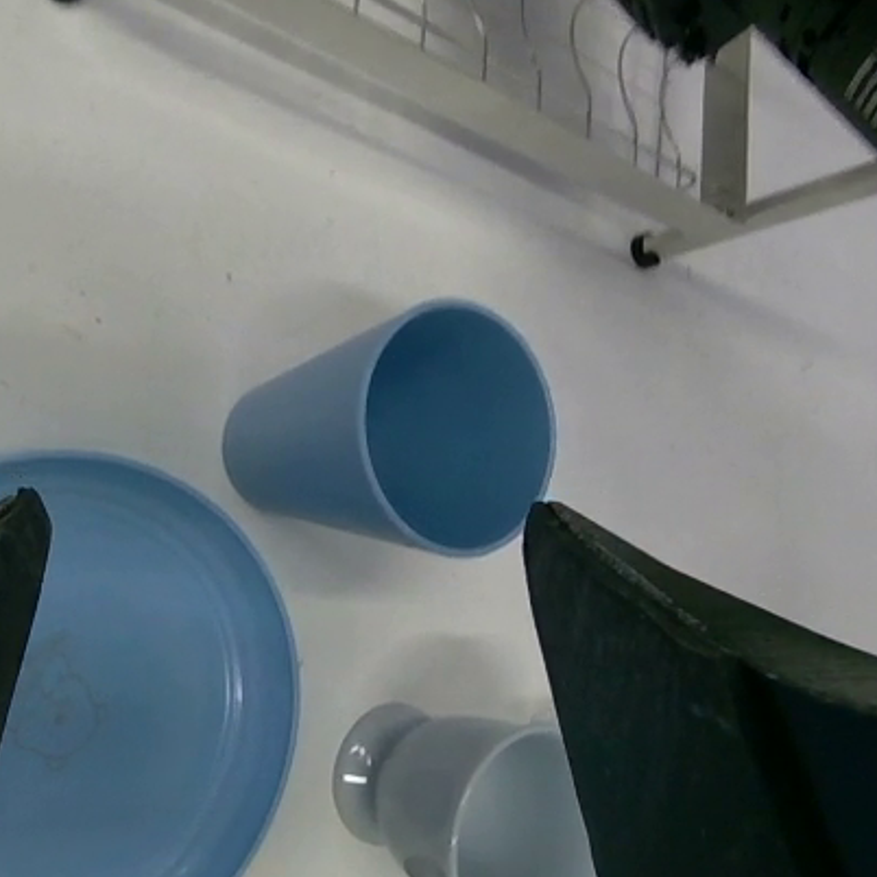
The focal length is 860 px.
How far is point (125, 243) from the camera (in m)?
0.368
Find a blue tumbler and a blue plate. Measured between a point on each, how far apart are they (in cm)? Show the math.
Blue tumbler: pixel (411, 435), depth ≈ 36.4 cm
Blue plate: pixel (142, 758), depth ≈ 34.5 cm
Difference in the image plane ≈ 17.1 cm
Depth difference = 36.4 - 34.5 = 1.9 cm
Straight-line distance = sqrt(difference in the image plane^2 + depth difference^2) = sqrt(17.1^2 + 1.9^2) = 17.2 cm
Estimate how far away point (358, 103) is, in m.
0.443
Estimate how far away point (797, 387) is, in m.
0.638
